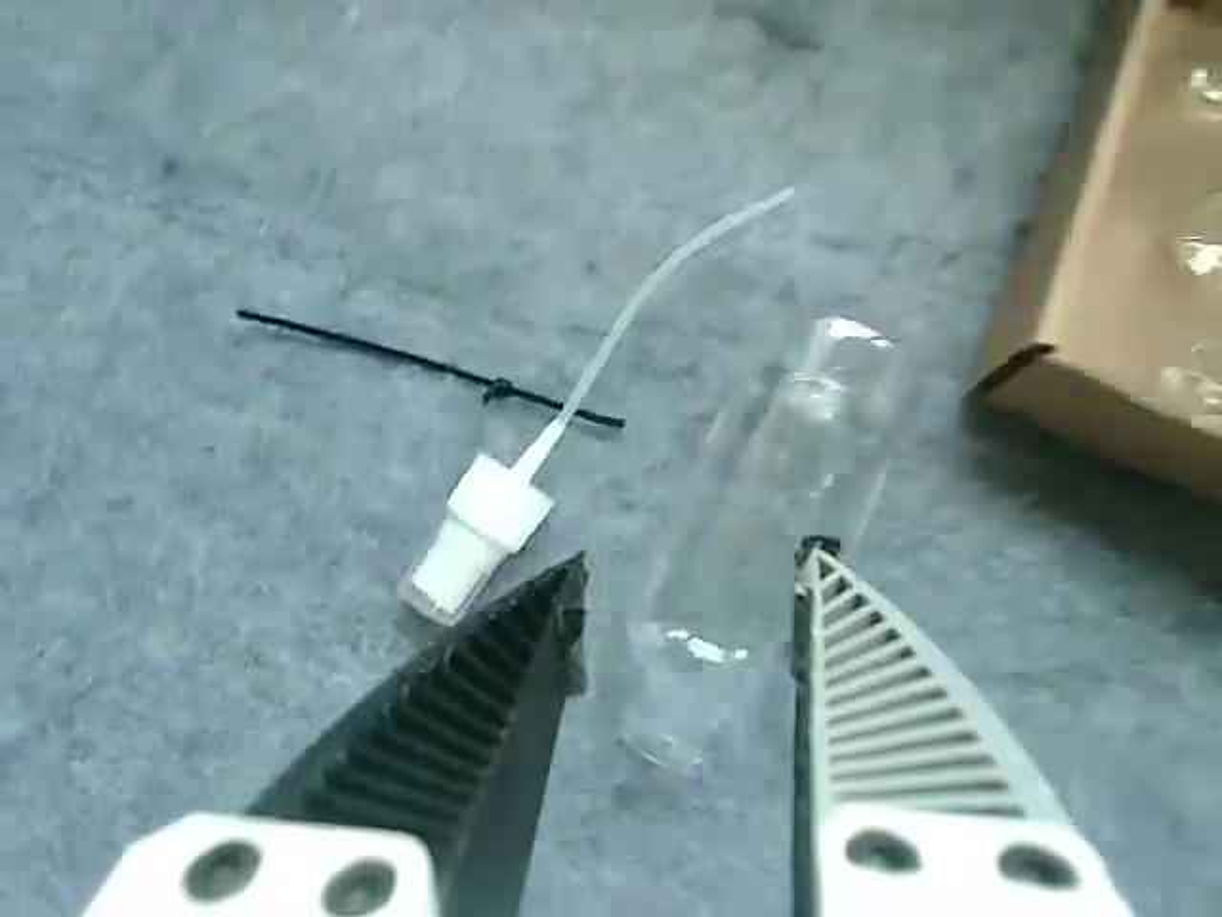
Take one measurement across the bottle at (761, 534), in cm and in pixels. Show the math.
Real span ≈ 12.8 cm
Opposite edges: (657, 764), (858, 324)
Apparent span = √((858 - 657)² + (764 - 324)²) = 484 px
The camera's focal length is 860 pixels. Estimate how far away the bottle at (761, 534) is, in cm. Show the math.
Depth = focal length · real span / apparent span = 860 · 12.8 / 484 = 22.7 cm
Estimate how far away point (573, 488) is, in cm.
23.0
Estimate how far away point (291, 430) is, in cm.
23.6
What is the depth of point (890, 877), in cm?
7.2
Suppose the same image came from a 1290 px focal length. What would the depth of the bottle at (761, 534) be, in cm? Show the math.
Depth = focal length · real span / apparent span = 1290 · 12.8 / 484 = 34.1 cm
